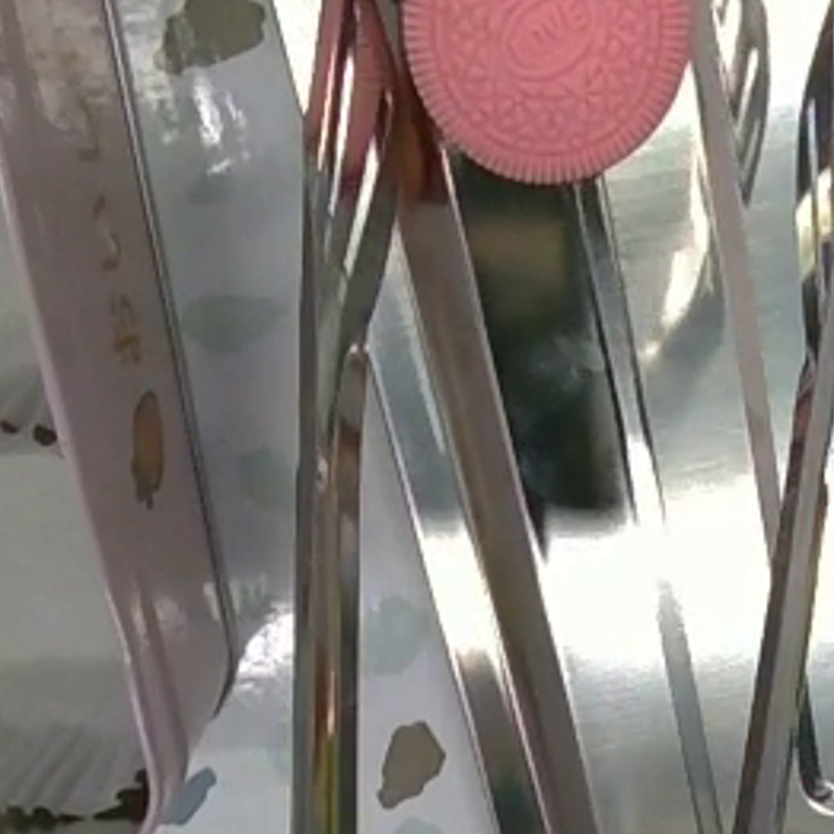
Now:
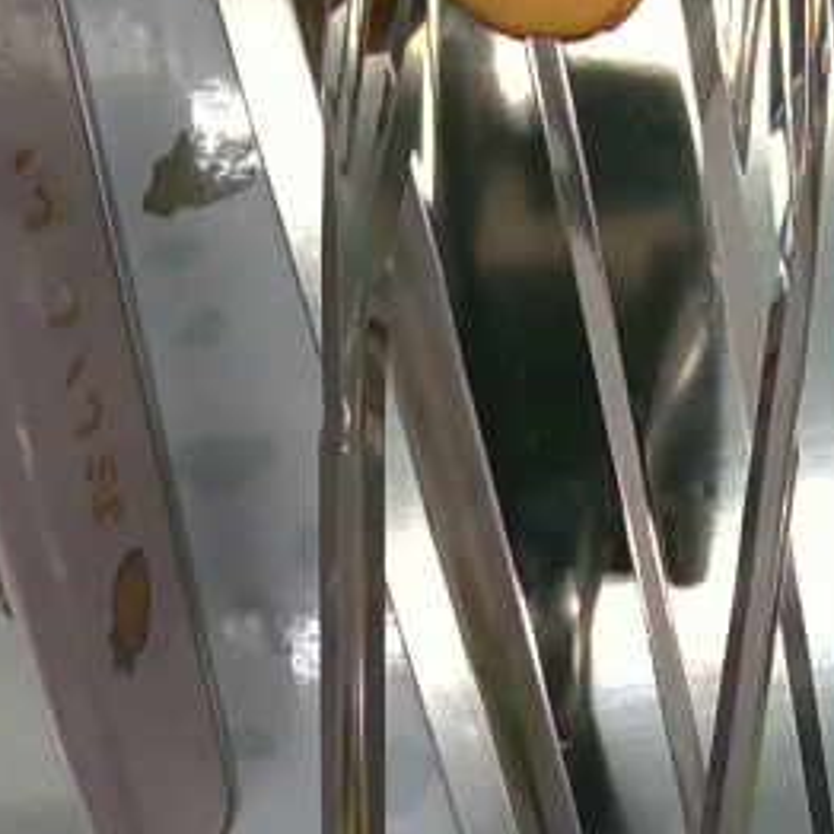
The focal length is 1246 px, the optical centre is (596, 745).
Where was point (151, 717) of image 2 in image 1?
[166, 554]
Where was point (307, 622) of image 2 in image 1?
hidden
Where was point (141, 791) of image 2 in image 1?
[161, 618]
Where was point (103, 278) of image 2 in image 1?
[118, 129]
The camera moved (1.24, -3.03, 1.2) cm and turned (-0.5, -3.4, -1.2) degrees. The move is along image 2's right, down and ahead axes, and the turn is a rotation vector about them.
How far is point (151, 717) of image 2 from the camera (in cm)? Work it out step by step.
Match in image 1: (166, 554)
Lens distortion: small
Without the rotation = (166, 554) rotated by (0.5, 3.4, 1.2) degrees = (251, 538)
Shift in y = 538 − 717 = -179 px
Pixels from centre = 538 − 745 = -207 px
Depth = (focal length × move down − pixels from centre × move ahead) / shift = (1246 × (-3.03) − (-207) × 1.2) / (-179) = (-3775.38 − (-248.4)) / (-179) = -3526.98 / (-179) = 19.7 cm
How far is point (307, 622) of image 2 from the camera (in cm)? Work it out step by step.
Match in image 1: hidden, so can't triangulate
Depth by eye ≈ 21.8 cm
